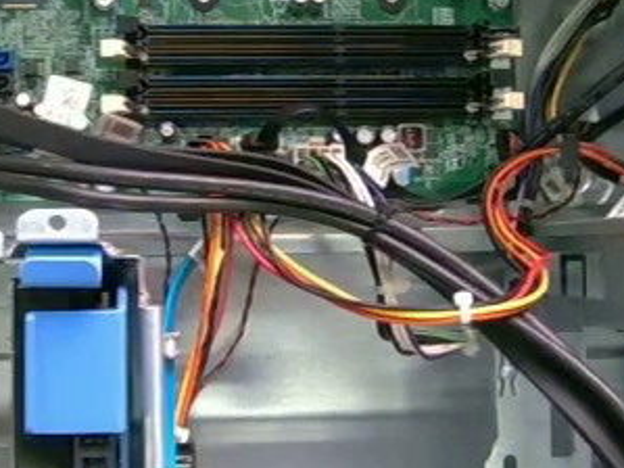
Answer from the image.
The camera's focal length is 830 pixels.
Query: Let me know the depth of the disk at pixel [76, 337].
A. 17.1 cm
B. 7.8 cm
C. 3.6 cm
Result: A
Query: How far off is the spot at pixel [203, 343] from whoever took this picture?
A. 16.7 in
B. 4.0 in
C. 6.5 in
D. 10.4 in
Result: D
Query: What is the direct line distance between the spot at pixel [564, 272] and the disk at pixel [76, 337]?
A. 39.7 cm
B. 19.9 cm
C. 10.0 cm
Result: B
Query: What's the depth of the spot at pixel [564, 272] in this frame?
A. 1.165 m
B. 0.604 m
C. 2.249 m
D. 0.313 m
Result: D
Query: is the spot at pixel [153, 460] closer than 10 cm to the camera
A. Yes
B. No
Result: B
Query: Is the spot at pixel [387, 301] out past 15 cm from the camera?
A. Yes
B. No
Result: A
